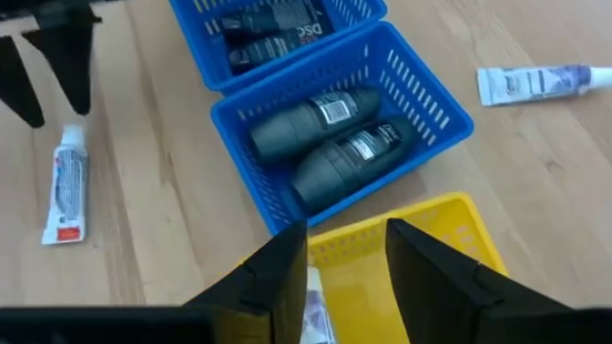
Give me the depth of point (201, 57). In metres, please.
Looks like 0.28 m.
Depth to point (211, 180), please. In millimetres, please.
Looks like 304 mm.
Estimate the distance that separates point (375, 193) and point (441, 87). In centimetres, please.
About 9 cm.
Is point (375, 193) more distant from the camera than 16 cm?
yes
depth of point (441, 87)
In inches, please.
I'd estimate 10 in.
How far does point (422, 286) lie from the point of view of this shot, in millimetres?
Looks like 79 mm.
